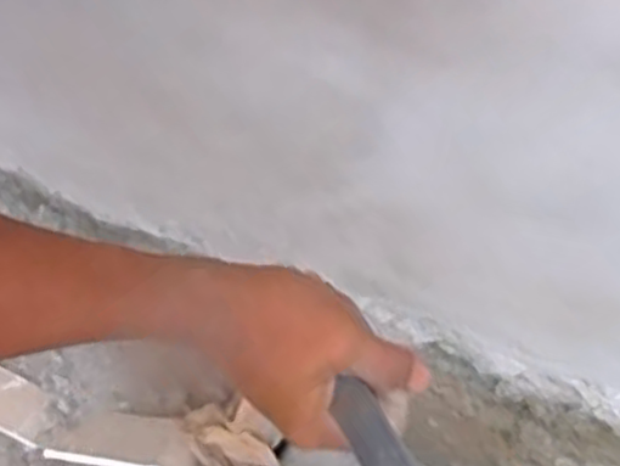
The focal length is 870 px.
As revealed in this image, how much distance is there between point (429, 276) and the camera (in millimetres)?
554

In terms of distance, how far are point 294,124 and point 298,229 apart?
0.318 feet

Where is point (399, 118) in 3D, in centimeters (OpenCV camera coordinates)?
(4.5, -5.9, 46.2)

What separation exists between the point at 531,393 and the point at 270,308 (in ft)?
0.920

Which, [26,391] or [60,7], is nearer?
[60,7]

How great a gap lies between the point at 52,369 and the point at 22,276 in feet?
1.568

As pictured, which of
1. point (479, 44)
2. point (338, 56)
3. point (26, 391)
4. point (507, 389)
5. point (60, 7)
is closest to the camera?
point (479, 44)

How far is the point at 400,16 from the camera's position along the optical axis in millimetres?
408

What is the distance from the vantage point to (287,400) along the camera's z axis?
1.339 feet

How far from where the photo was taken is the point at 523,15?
384 millimetres

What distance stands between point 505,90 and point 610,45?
0.179ft

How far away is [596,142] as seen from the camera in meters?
0.419

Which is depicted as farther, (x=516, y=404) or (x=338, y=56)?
(x=516, y=404)

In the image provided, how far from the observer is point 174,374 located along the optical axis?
78.5 centimetres

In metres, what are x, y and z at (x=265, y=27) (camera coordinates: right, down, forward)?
(-0.023, -0.105, 0.449)

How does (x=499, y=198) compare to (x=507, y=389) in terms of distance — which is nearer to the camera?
(x=499, y=198)

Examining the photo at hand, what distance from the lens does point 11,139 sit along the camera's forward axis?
64.9 centimetres

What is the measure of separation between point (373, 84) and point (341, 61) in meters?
0.020

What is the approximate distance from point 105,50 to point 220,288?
0.194 meters

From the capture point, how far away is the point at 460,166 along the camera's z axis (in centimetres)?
46.6

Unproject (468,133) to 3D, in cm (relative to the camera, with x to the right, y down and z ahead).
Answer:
(7.8, -4.9, 44.8)

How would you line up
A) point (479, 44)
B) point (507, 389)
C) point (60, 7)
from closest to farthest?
point (479, 44) → point (60, 7) → point (507, 389)

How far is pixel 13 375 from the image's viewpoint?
79.1cm
